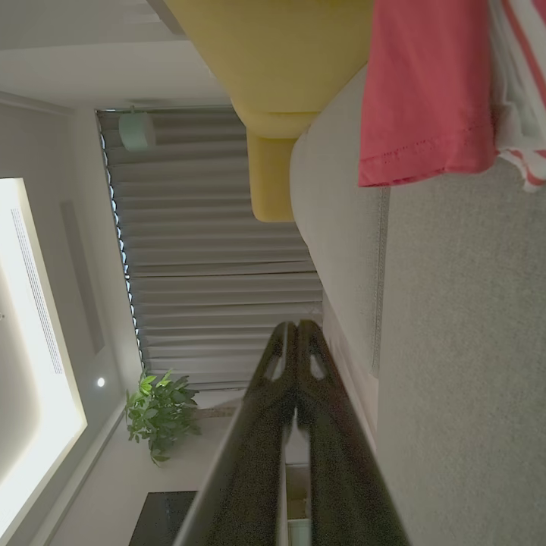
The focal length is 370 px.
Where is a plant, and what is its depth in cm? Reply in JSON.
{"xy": [159, 408], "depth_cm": 336.3}
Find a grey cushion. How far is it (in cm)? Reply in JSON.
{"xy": [338, 209], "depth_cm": 72.4}
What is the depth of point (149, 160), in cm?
344.7
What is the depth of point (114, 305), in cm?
386.8
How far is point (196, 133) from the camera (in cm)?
337.8
